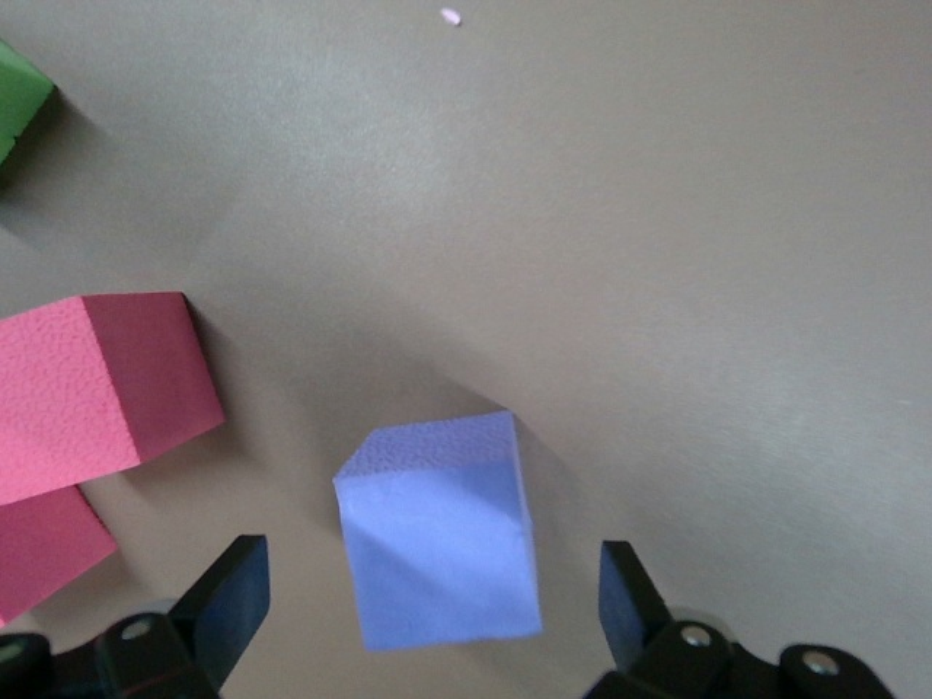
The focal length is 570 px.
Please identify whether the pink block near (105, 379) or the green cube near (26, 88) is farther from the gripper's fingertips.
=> The green cube
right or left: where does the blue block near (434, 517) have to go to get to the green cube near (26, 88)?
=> Left
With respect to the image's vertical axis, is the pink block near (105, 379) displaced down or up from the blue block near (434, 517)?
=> Up
